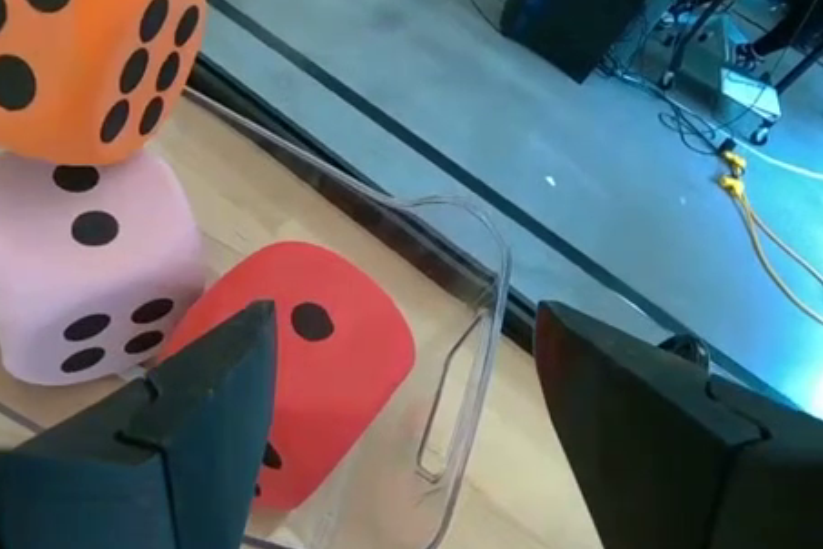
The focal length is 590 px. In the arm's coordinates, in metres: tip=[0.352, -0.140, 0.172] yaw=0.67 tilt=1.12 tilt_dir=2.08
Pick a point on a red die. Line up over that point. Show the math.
Red die: at (324, 339)
Spot straight below the gripper: below the image
Offset right in the image ≈ 0.009 m
Offset up in the image ≈ 0.060 m
Image right, in the arm's axes = (cos(yaw), sin(yaw)) = (cos(0.67), sin(0.67)) = (0.784, 0.621)
Image up, in the arm's axes = (-sin(yaw), cos(yaw)) = (-0.621, 0.784)
Move = offset right × image right + offset up × image up = 0.009 × (0.784, 0.621) + 0.060 × (-0.621, 0.784) = (-0.030, 0.053) m
Goal = tip + move = (0.352, -0.140) + (-0.030, 0.053) = (0.322, -0.087) m
Distance to move = √((-0.030)² + 0.053²) = 0.061 m
Already lined up (within 0.02 m)? 0.061 ≥ 0.02, so no
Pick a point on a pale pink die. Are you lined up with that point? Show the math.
Pale pink die: at (79, 273)
Spot straight below the gripper: below the image
Offset right in the image ≈ -0.083 m
Offset up in the image ≈ 0.072 m
Image right, in the arm's axes = (cos(yaw), sin(yaw)) = (cos(0.67), sin(0.67)) = (0.784, 0.621)
Image up, in the arm's axes = (-sin(yaw), cos(yaw)) = (-0.621, 0.784)
Move = offset right × image right + offset up × image up = -0.083 × (0.784, 0.621) + 0.072 × (-0.621, 0.784) = (-0.110, 0.005) m
Goal = tip + move = (0.352, -0.140) + (-0.110, 0.005) = (0.242, -0.135) m
Distance to move = √((-0.110)² + 0.005²) = 0.110 m
Lined up (within 0.02 m)? 0.110 ≥ 0.02, so no
